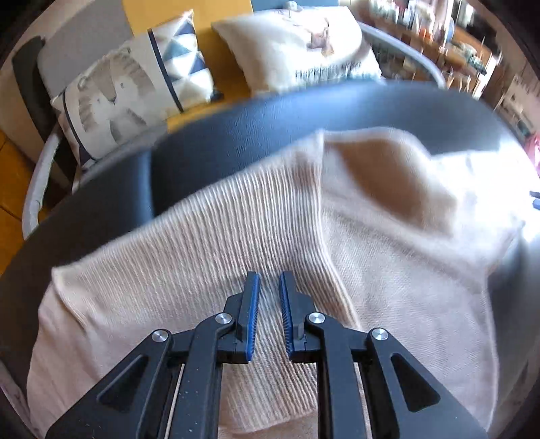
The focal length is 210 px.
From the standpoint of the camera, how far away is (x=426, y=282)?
4.84 inches

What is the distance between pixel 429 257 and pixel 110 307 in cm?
25.3

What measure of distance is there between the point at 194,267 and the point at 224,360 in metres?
0.076

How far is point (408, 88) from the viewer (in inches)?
10.42

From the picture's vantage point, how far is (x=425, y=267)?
0.127 m

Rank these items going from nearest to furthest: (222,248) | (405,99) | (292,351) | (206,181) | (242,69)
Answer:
(292,351) < (222,248) < (206,181) < (405,99) < (242,69)

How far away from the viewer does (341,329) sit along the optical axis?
2.65 inches

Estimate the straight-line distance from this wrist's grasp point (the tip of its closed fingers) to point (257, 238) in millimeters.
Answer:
28

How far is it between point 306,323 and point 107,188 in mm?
267

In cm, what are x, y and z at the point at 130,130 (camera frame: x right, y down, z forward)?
(-39.0, -27.0, 45.1)

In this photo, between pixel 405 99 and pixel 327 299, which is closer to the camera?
pixel 327 299

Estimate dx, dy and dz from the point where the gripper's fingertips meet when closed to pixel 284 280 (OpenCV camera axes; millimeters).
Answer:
(9, -6, -24)

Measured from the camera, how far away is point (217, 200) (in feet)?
0.457

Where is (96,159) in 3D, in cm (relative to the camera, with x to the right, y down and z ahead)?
(-52.0, -20.3, 45.0)

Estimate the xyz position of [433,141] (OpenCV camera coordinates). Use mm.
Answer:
(232, -118, 204)

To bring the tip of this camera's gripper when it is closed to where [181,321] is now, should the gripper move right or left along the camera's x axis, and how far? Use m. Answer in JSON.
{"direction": "left", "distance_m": 0.057}

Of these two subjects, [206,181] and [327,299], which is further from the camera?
[206,181]

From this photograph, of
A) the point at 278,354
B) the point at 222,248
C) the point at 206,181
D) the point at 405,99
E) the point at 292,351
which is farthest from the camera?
the point at 405,99

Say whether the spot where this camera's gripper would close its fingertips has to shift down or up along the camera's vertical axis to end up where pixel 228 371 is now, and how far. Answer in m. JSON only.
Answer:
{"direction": "down", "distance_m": 0.051}

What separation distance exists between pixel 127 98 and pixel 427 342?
2.332 ft

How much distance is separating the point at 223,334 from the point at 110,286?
11.5cm

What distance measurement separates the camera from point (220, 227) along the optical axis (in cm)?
13.6

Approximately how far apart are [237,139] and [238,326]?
0.627 ft

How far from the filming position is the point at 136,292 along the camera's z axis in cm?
12.4

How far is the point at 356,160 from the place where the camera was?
0.526ft

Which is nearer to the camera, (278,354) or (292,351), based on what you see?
(292,351)

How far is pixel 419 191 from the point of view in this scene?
14.0cm
